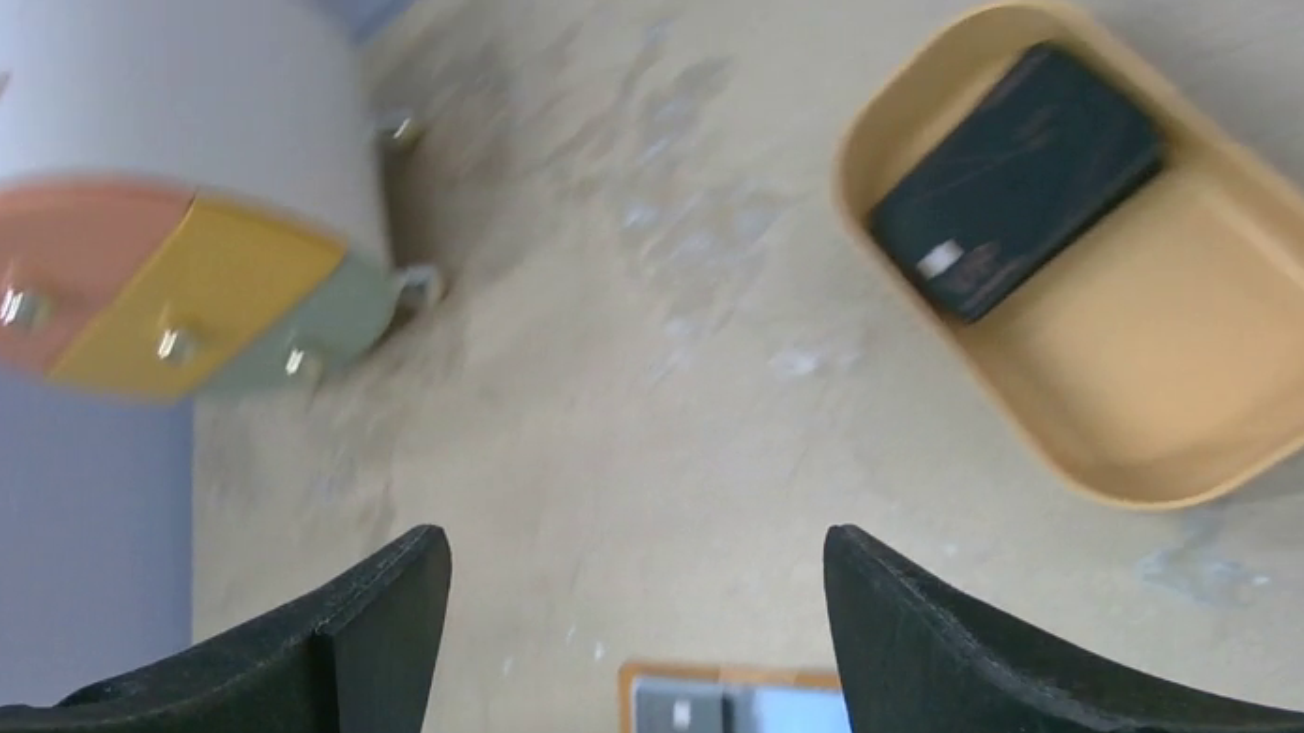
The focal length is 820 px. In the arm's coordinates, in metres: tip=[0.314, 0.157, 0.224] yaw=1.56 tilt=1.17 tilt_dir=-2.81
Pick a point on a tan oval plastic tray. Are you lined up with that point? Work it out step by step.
Tan oval plastic tray: pixel (1188, 347)
Going straight down, the gripper lands at: (988, 565)
Offset right in the image ≈ 0.073 m
Offset up in the image ≈ 0.073 m
Image right, in the arm's axes = (cos(yaw), sin(yaw)) = (cos(1.56), sin(1.56)) = (0.011, 1.000)
Image up, in the arm's axes = (-sin(yaw), cos(yaw)) = (-1.000, 0.011)
Move = offset right × image right + offset up × image up = 0.073 × (0.011, 1.000) + 0.073 × (-1.000, 0.011) = (-0.072, 0.074) m
New position = tip + move = (0.314, 0.157) + (-0.072, 0.074) = (0.242, 0.231) m
Distance to move = √((-0.072)² + 0.074²) = 0.103 m
Lined up (within 0.02 m)? 0.103 ≥ 0.02, so no
